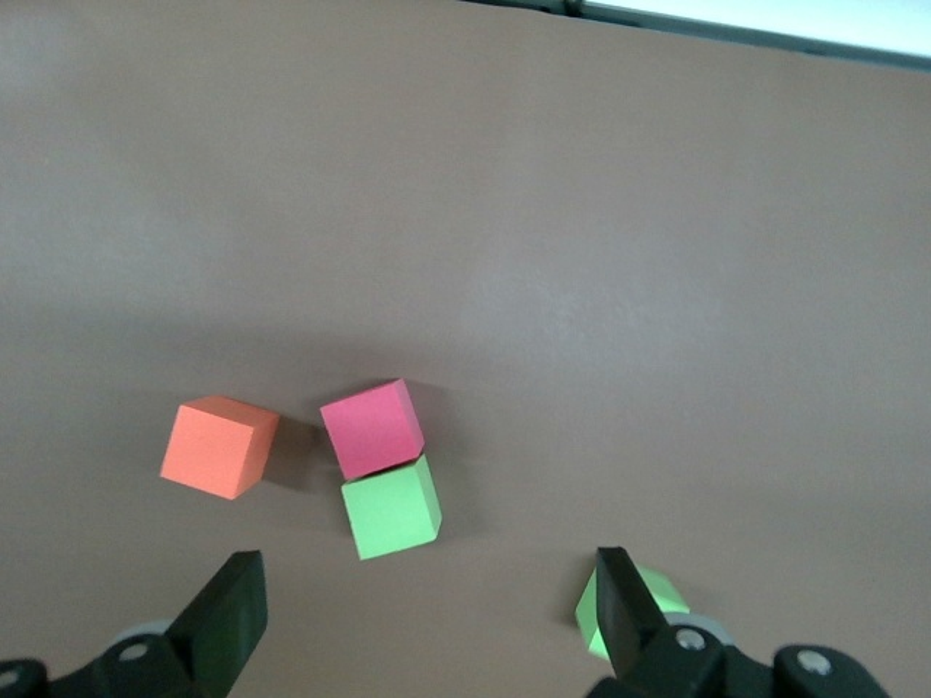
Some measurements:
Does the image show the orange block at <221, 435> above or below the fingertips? above
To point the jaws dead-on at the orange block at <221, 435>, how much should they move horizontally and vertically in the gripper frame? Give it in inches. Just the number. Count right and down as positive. -6.8, 1.3
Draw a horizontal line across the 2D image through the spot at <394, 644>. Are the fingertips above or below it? above
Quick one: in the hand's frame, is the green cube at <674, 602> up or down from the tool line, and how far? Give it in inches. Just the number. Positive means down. 6.5
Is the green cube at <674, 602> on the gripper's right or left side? right
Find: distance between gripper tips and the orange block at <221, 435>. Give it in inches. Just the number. 12.4
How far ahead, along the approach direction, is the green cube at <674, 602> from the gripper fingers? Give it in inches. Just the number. 9.8
